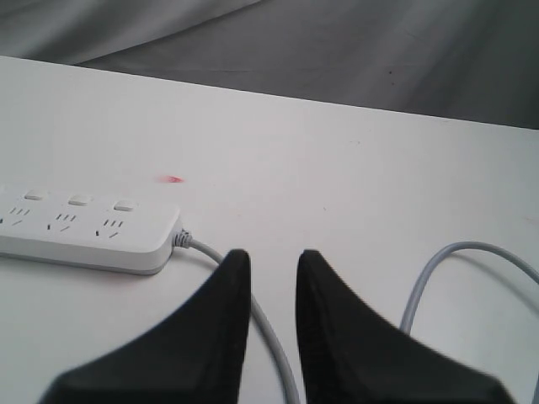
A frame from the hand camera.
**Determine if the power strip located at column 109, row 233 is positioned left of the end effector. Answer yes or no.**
yes

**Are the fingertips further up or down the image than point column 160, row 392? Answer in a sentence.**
In the image, the fingertips appear further up.

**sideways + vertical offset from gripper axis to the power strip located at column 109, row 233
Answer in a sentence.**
Aligning the claw with the power strip located at column 109, row 233 in the gripper's own frame takes 13.2 cm left and 8.6 cm down.

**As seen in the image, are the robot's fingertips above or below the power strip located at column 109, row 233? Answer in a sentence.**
In the image, the robot's fingertips are below the power strip located at column 109, row 233.

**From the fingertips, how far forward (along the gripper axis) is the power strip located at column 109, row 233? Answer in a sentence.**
The remaining forward travel before the fingers are even with the power strip located at column 109, row 233 is 21.4 cm.

